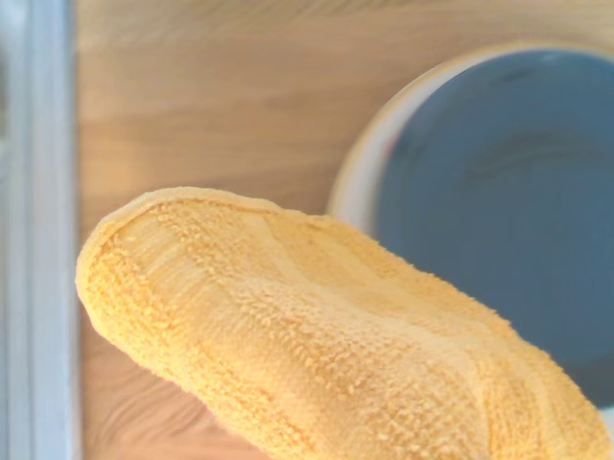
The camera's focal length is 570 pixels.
Question: Find out if the spot at pixel (348, 80) is farther than 30 centimetres from the camera
Yes or no?
Answer: Yes.

Question: What's the z-distance of the blue plate located at (499, 210) from the camera?
Answer: About 35.9 centimetres.

Question: Estimate the distance that separates the blue plate located at (499, 210) and the spot at pixel (375, 203).
Answer: About 7.7 centimetres.

Question: From this vantage point, how far off is the spot at pixel (363, 138)?
Answer: About 37.2 centimetres.

Question: Find out if the spot at pixel (436, 222) is farther than 22 centimetres from the camera
Yes or no?
Answer: Yes.

Question: Is the camera more than 80 centimetres away from the spot at pixel (93, 90)? Yes or no?
Answer: No.

Question: Is the spot at pixel (375, 203) in excess of 56 centimetres from the lens? Yes or no?
Answer: No.

Question: The spot at pixel (248, 125) is how far from the camera?
Answer: About 37.5 centimetres.

